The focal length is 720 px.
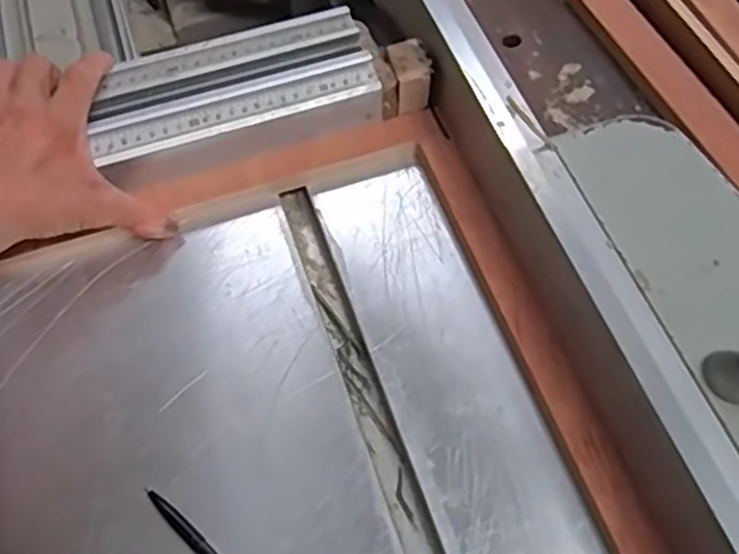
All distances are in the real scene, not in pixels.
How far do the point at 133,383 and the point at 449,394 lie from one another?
0.217 metres

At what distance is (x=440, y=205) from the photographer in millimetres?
565

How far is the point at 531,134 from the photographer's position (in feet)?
1.729

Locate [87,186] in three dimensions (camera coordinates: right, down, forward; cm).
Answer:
(-19.7, -6.4, 49.9)

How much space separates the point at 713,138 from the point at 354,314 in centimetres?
33.1

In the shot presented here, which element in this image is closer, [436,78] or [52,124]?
[52,124]

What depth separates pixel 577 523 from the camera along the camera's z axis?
17.92 inches

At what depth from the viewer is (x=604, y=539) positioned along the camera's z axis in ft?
1.478

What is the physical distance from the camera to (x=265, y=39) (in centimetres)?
55.3

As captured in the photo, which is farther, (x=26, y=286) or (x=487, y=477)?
(x=26, y=286)

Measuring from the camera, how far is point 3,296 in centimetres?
52.8

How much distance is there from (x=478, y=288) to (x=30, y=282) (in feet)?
1.087

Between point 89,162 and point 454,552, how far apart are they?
0.358 m

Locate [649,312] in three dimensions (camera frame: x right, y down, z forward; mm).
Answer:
(180, 22, 462)

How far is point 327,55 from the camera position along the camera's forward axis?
55.3 centimetres

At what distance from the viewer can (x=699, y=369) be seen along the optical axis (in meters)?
0.442

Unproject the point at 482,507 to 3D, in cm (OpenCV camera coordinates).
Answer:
(7.1, 14.4, 46.0)

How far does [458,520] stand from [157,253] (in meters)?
0.290

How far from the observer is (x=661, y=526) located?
17.70 inches

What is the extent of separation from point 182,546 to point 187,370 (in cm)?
11.4

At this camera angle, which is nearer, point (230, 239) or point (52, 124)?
point (52, 124)
